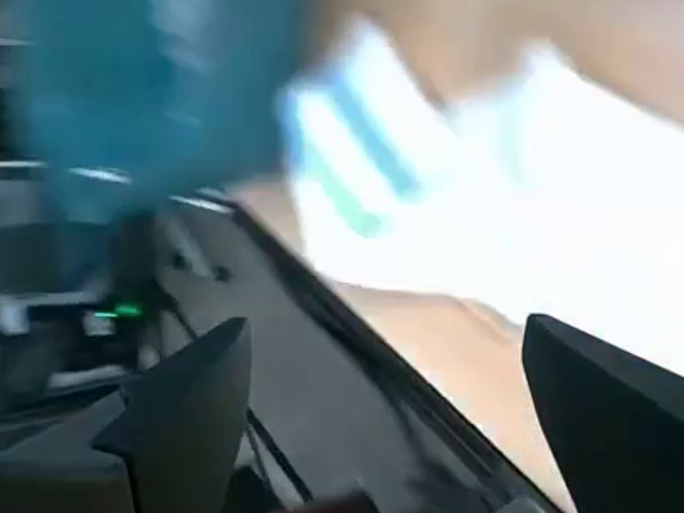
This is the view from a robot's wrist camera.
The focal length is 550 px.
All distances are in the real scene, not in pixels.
How far from pixel x=399, y=78 is pixel x=548, y=386? Round it. Write numbers in words.
=> Twenty centimetres
Let me know whether pixel x=565, y=269 is farther from the camera than 50 centimetres. True or false?
=> False
Find the depth of pixel x=560, y=399. Round it. Write numbers in words.
=> Nine centimetres
From where this photo was taken, how far away is pixel x=483, y=269? Round it. Write numbers in words.
=> Twenty-four centimetres
How far off is pixel x=427, y=443 from whoever took this picture? Round it. Write numbers in words.
=> Twenty-eight centimetres
